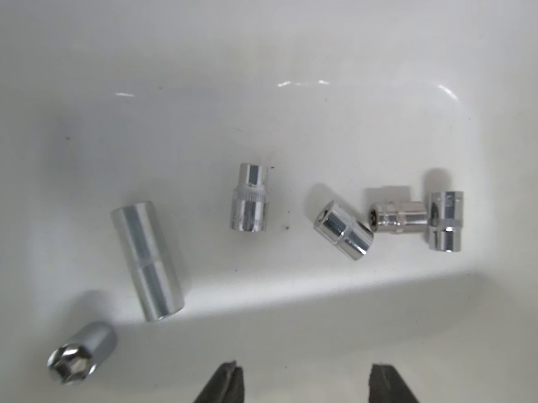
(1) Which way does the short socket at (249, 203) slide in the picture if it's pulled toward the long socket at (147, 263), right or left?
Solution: left
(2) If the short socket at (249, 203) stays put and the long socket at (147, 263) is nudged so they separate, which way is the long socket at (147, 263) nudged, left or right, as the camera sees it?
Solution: left
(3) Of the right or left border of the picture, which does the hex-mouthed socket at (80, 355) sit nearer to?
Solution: left
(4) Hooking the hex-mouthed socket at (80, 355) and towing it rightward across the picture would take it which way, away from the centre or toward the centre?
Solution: toward the centre
